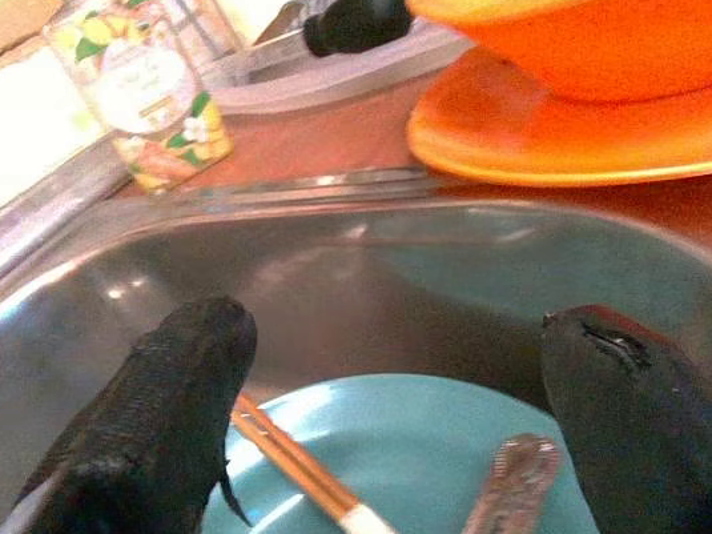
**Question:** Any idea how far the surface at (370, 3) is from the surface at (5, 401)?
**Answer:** 33.3 cm

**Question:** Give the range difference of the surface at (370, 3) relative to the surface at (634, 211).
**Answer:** 18.0 cm

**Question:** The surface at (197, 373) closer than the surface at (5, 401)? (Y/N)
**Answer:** Y

